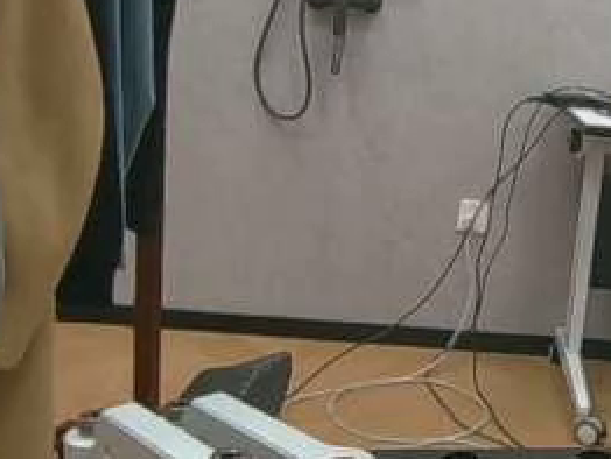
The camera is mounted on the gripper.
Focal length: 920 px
1. Estimate the camera's range to the spot at pixel x=220, y=308. Measure in feet. Just the number.
8.5
2. the depth at the spot at pixel x=45, y=171, in feet? Just the number.
3.3
3. how far the spot at pixel x=418, y=78 from the spot at pixel x=434, y=432
Measure in feet. Just the number.
2.9
4. Tell me which of the spot at pixel x=434, y=432 and the spot at pixel x=318, y=243 sits nearer to the lens.
spot at pixel x=434, y=432
5. In terms of distance to the camera, which is greater: the spot at pixel x=343, y=266 or the spot at pixel x=455, y=434?
spot at pixel x=343, y=266
6. Along the viewing direction, how far away is the spot at pixel x=418, y=78, in feet? Just the number.
7.8
